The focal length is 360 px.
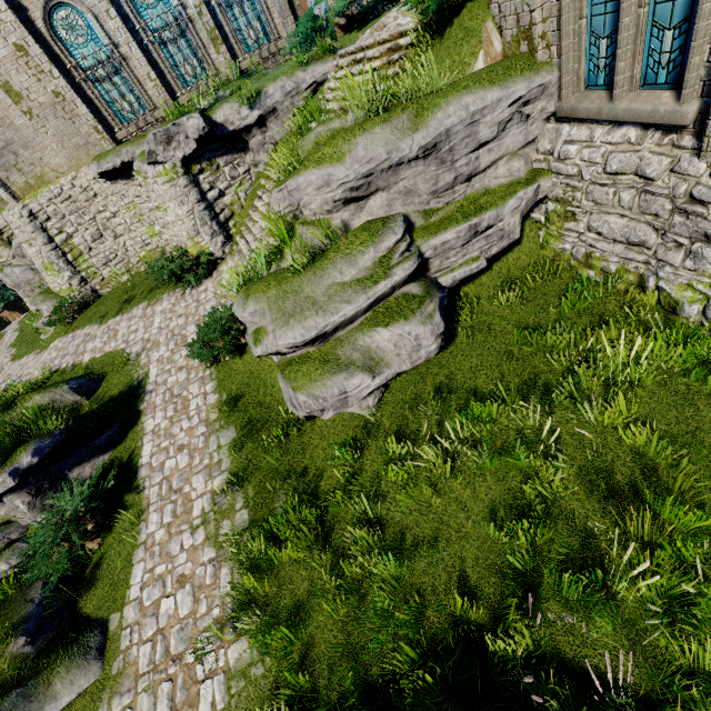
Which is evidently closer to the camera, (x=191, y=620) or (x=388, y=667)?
(x=388, y=667)

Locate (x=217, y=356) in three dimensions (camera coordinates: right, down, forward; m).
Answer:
(-3.52, 0.01, 9.04)

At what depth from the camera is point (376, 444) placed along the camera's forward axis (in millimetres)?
6477

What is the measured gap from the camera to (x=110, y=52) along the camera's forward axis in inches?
542

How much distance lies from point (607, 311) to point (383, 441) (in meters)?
4.71

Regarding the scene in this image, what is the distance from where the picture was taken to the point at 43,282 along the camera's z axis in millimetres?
17547

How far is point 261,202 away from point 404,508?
36.5 ft

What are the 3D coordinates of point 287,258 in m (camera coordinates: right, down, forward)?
(-1.38, -1.96, 7.18)

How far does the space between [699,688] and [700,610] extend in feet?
2.35

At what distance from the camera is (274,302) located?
6.29 metres

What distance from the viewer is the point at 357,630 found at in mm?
4672

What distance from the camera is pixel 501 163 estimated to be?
6930 millimetres

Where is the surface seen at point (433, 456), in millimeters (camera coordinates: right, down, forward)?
(1207, 1550, 5480)

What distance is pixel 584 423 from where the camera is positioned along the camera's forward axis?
5316mm

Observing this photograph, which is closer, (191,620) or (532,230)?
(191,620)

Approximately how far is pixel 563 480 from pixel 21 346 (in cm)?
2499

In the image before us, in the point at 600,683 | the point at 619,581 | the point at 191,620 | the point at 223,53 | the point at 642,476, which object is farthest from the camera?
the point at 223,53

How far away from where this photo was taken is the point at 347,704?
3.98 m

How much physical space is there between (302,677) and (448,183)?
26.5ft

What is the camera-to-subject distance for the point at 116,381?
10.6 meters

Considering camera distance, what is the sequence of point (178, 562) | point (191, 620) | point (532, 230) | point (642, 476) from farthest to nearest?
point (532, 230)
point (178, 562)
point (191, 620)
point (642, 476)

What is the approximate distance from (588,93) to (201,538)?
10099 mm

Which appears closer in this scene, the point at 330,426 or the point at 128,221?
the point at 330,426
